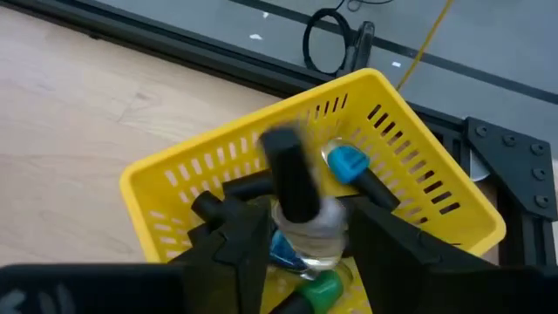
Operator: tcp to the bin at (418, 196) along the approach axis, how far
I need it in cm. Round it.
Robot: 5 centimeters.
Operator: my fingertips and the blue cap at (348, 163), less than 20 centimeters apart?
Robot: Yes.
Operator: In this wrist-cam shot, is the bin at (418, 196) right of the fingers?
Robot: Yes.
